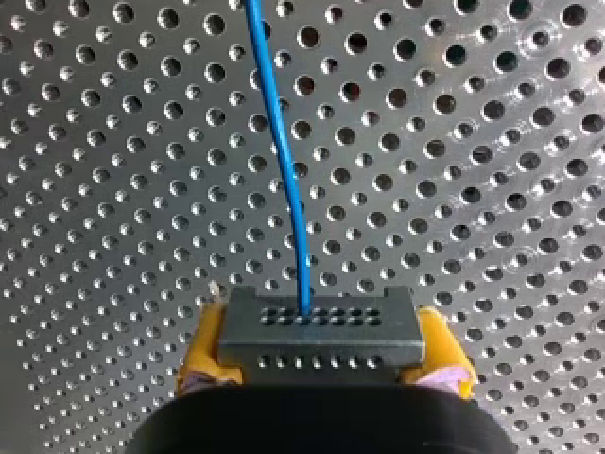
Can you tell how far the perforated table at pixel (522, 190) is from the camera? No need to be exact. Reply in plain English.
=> Roughly 0.26 meters from the viewpoint.
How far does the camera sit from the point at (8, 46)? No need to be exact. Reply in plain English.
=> Its depth is about 0.27 meters.
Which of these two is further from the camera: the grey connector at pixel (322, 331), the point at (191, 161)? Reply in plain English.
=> The farther one is the point at (191, 161).
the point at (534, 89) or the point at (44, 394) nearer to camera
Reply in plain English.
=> The nearer one is the point at (534, 89).
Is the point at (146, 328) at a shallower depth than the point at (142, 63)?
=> no
